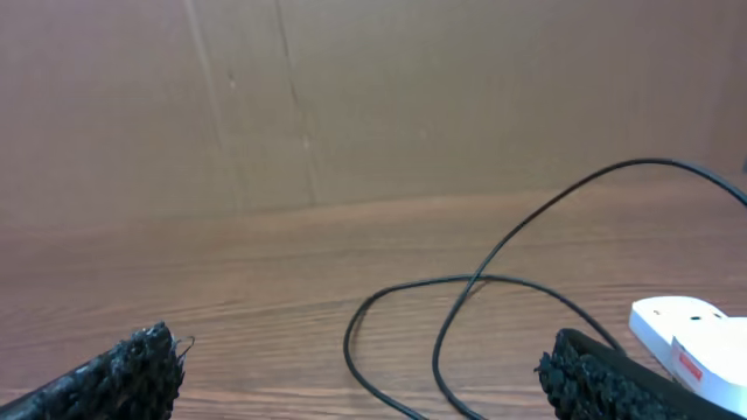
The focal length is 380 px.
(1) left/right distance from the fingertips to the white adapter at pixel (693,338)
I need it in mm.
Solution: right: 215
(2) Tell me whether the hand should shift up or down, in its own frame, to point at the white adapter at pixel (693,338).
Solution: down
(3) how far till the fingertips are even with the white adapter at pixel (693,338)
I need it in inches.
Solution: 4.8
